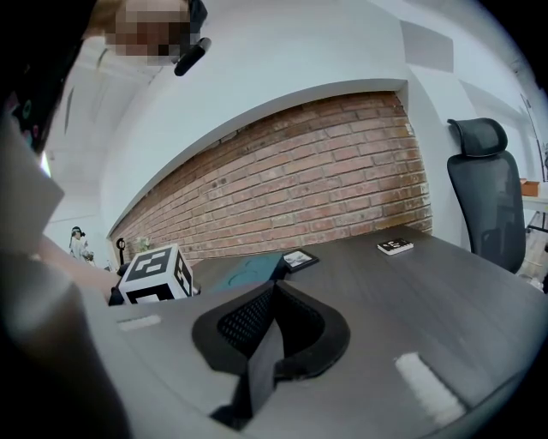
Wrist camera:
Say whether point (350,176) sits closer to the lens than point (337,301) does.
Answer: no
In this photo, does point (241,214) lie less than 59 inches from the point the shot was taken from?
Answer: yes
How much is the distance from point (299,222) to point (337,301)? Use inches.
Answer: ~21.1 inches
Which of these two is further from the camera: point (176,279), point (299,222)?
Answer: point (299,222)
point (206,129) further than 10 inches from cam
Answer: yes
